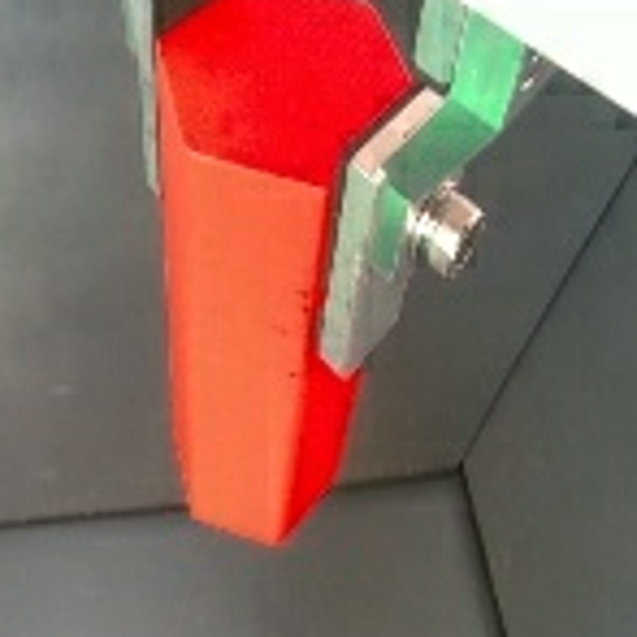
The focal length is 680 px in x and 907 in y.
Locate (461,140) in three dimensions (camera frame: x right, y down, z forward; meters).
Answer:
(0.021, -0.020, 0.107)

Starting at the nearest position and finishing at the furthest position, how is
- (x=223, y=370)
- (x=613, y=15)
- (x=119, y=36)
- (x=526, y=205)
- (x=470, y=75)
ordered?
1. (x=613, y=15)
2. (x=470, y=75)
3. (x=223, y=370)
4. (x=119, y=36)
5. (x=526, y=205)

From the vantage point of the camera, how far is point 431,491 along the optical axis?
371 mm

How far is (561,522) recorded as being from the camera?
1.078ft

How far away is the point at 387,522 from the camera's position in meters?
0.359

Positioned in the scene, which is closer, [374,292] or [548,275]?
[374,292]

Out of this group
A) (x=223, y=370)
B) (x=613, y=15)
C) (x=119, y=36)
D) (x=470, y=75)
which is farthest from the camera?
(x=119, y=36)

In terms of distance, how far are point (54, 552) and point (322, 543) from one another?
138mm

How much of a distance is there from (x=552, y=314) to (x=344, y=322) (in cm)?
27.1

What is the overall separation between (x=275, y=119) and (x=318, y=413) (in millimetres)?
53

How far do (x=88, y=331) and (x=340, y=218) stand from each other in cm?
23.2

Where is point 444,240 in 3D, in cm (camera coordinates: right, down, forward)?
(1.8, -0.8, 10.5)

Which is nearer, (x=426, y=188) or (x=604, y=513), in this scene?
(x=426, y=188)

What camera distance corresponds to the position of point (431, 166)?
10.6cm

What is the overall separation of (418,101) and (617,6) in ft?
0.133

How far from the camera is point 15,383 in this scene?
12.38 inches

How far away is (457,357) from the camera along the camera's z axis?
0.359 meters

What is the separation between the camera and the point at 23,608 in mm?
311

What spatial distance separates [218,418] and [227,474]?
0.059 ft

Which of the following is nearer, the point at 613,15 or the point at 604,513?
the point at 613,15

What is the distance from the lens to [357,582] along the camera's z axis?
0.341 metres

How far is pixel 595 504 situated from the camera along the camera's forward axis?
0.321m

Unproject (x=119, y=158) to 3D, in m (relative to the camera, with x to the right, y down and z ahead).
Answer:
(-0.093, -0.056, 0.312)
